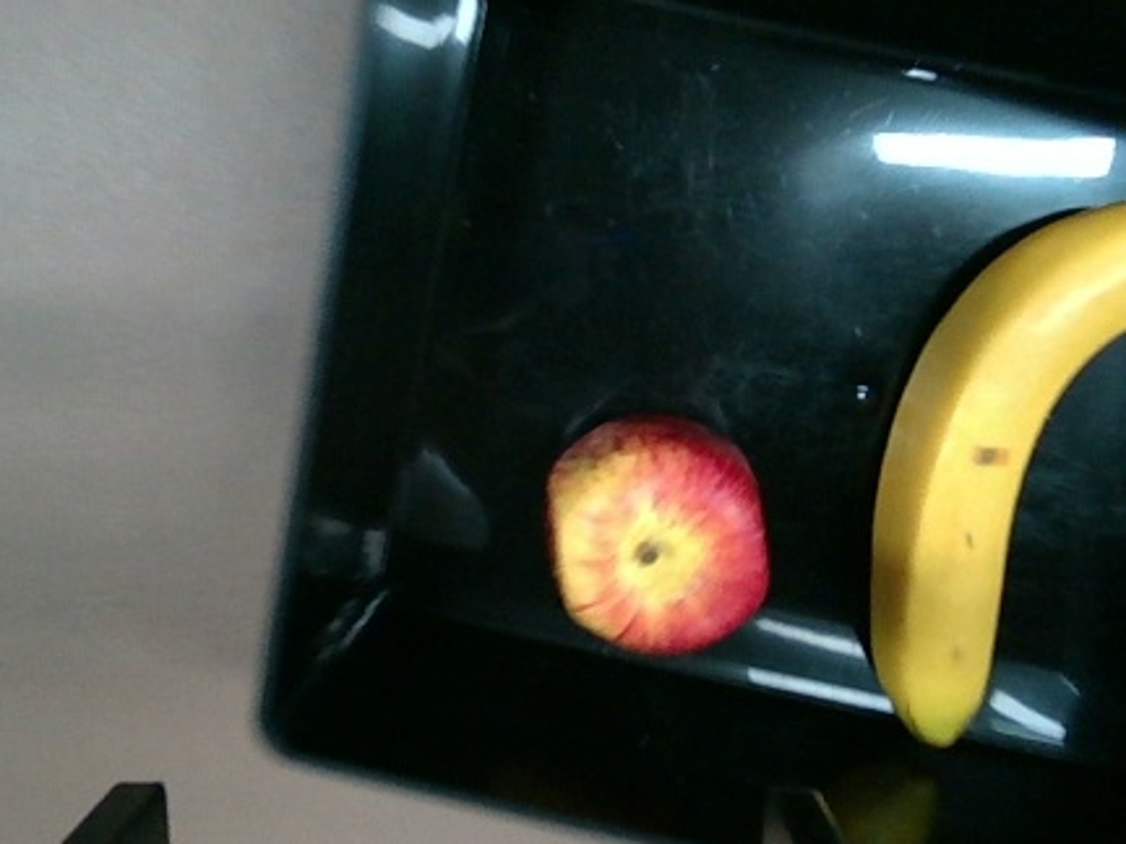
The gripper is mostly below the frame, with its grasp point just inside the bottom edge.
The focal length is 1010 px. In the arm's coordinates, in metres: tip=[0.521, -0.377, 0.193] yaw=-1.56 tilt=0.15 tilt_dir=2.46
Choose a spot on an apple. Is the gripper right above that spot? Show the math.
Apple: at (658, 519)
Spot straight below the gripper: (554, 519)
Error right in the picture ≈ 0.034 m
Error up in the picture ≈ 0.019 m
Picture right, in the arm's axes = (cos(yaw), sin(yaw)) = (cos(-1.56), sin(-1.56)) = (0.011, -1.000)
Picture up, in the arm's axes = (-sin(yaw), cos(yaw)) = (1.000, 0.011)
Move = error right * picture right + error up * picture up = 0.034 * (0.011, -1.000) + 0.019 * (1.000, 0.011) = (0.019, -0.034) m
Goal = tip + move = (0.521, -0.377) + (0.019, -0.034) = (0.540, -0.411) m
Distance to move = sqrt(0.019^2 + (-0.034)^2) = 0.039 m
Lined up (within 0.02 m)? 0.039 >= 0.02, so no
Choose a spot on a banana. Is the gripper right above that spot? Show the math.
Banana: at (1103, 267)
Spot straight below the gripper: (554, 519)
Error right in the picture ≈ 0.163 m
Error up in the picture ≈ 0.087 m
Picture right, in the arm's axes = (cos(yaw), sin(yaw)) = (cos(-1.56), sin(-1.56)) = (0.011, -1.000)
Picture up, in the arm's axes = (-sin(yaw), cos(yaw)) = (1.000, 0.011)
Move = error right * picture right + error up * picture up = 0.163 * (0.011, -1.000) + 0.087 * (1.000, 0.011) = (0.089, -0.162) m
Goal = tip + move = (0.521, -0.377) + (0.089, -0.162) = (0.610, -0.539) m
Distance to move = sqrt(0.089^2 + (-0.162)^2) = 0.185 m
Lined up (within 0.02 m)? 0.185 >= 0.02, so no
